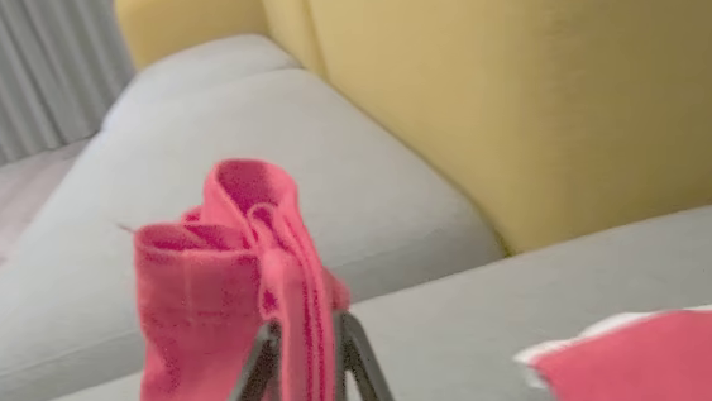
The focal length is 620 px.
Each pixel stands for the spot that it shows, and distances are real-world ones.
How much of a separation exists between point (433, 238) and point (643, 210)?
0.168m

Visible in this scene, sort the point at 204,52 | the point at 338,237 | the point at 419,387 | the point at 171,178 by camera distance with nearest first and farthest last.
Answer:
the point at 419,387
the point at 338,237
the point at 171,178
the point at 204,52

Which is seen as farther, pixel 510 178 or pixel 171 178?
pixel 171 178

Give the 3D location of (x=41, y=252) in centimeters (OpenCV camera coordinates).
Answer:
(-36.6, 5.9, 69.5)

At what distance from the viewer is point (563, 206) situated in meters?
0.538

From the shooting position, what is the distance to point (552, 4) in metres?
0.481

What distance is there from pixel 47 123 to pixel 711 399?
12.465ft

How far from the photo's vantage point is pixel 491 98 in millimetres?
571

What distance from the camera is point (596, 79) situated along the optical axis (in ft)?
1.605

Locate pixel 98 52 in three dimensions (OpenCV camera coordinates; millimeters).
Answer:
(-1419, -809, 3445)

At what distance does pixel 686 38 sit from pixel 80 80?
3.510m

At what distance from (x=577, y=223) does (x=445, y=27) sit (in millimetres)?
230

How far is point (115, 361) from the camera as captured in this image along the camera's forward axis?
50.6 cm

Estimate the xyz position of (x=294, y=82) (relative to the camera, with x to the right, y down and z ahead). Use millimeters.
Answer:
(-125, -228, 1263)

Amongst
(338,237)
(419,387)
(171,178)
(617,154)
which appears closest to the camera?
(419,387)

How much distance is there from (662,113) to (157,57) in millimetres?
2525

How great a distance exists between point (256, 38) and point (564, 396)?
2.250 meters

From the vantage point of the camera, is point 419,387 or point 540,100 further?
point 540,100

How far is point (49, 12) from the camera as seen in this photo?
10.930ft

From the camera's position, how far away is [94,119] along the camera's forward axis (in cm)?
352.0

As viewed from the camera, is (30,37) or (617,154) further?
(30,37)

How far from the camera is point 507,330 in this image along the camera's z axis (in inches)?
12.89

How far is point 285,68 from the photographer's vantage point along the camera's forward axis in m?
1.619
